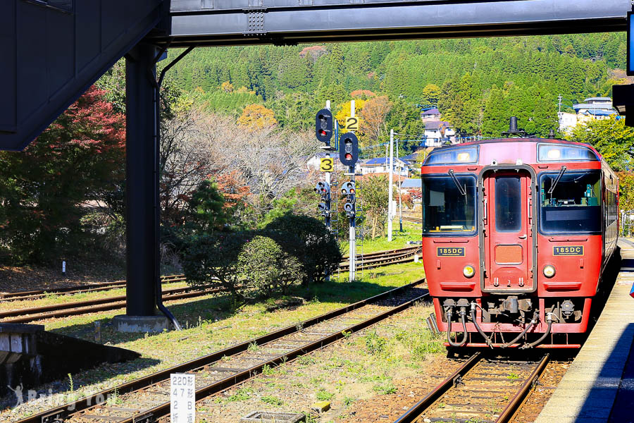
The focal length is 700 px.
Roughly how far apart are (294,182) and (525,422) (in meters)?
37.3

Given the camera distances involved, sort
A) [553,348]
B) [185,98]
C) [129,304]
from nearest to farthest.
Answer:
[553,348]
[129,304]
[185,98]

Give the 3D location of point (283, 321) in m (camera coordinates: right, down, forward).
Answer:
(-0.79, 2.60, 16.50)

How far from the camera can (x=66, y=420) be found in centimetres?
834

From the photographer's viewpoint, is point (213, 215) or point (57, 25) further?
point (213, 215)

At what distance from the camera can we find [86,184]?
2686cm

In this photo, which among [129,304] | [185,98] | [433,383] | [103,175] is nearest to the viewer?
[433,383]

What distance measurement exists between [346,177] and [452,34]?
33.0 metres

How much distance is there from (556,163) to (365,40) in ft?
20.2

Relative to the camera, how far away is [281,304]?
19.0m

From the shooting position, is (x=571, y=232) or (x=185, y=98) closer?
(x=571, y=232)

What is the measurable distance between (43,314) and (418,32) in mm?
11160

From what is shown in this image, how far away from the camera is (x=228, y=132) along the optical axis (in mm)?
45969

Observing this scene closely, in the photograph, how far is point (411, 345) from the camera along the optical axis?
13.0 m

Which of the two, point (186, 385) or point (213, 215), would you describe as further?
point (213, 215)

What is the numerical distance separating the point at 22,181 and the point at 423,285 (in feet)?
48.5

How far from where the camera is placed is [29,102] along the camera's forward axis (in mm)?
11852

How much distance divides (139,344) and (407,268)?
20.0m

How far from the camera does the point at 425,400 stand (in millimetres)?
8883

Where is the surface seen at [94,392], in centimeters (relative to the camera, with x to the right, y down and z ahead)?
(-309, 251, 966)

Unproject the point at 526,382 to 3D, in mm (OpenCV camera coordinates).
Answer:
(2971, 2422, 9859)

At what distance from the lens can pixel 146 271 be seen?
15562 millimetres

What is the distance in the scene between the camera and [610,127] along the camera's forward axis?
161 ft
